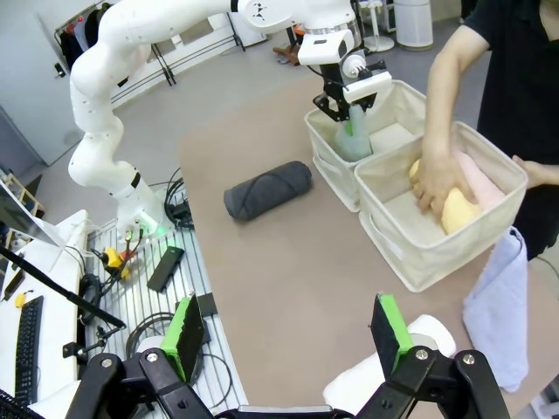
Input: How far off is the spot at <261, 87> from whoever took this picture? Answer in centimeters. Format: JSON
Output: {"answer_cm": 294}
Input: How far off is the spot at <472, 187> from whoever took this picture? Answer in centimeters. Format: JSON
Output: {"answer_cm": 55}
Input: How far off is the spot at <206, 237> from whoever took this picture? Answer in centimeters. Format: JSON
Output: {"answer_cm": 76}
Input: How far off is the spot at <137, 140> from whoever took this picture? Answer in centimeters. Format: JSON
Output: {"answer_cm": 302}
